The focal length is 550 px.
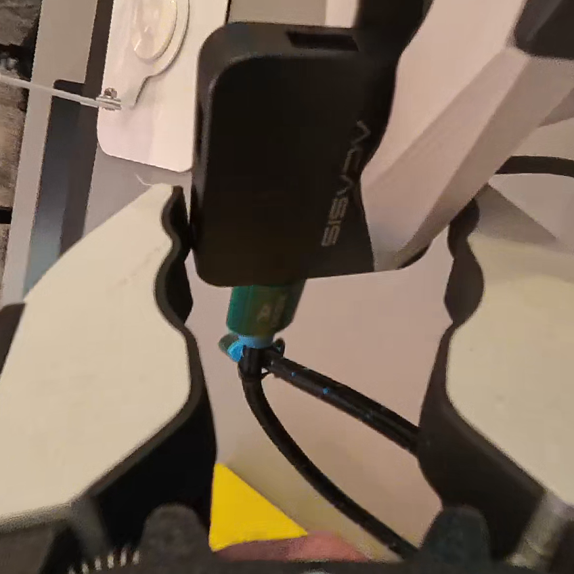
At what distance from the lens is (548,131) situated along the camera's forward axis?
22.8cm

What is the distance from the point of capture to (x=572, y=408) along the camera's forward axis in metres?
0.07

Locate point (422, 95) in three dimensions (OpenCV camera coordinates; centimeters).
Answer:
(2.3, -3.2, 8.6)

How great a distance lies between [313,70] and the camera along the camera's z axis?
9.1 centimetres

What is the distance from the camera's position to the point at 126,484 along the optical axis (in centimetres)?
6.8

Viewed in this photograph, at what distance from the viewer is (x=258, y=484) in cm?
37.5

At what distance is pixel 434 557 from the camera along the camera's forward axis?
2.30 inches

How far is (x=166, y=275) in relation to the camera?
0.318 feet

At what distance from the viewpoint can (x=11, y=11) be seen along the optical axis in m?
2.52

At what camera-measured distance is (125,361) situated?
0.267ft
